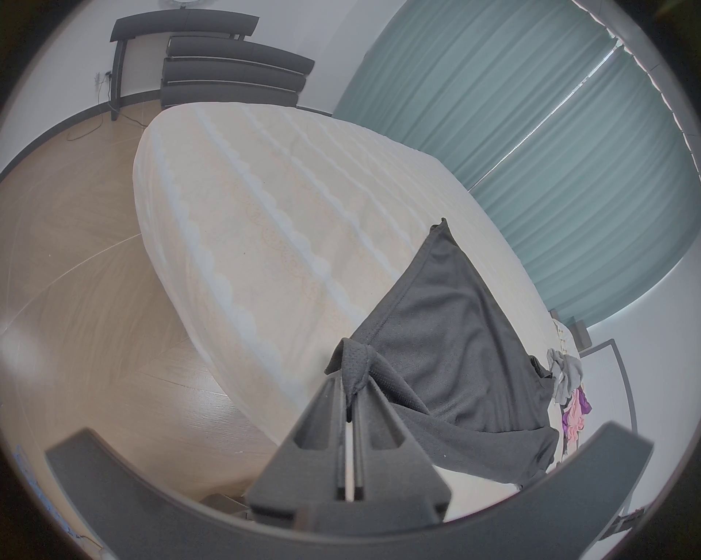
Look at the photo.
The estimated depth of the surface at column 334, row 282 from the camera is 16.3 cm.
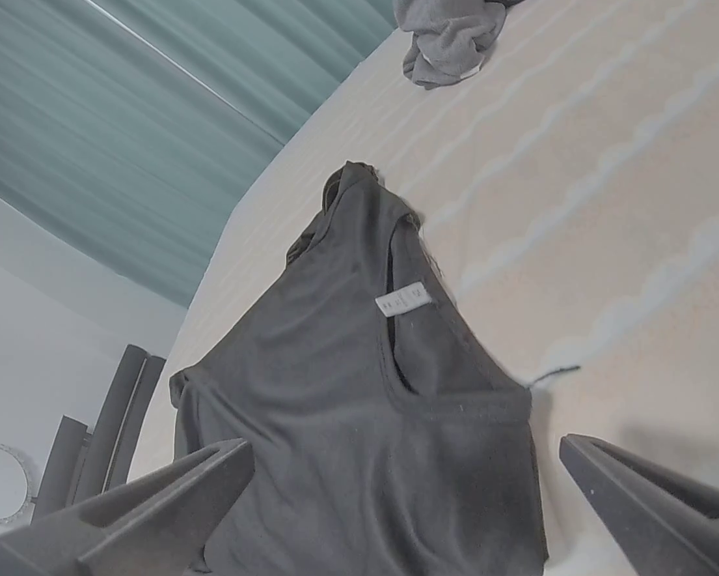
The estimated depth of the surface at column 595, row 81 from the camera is 18.4 cm.
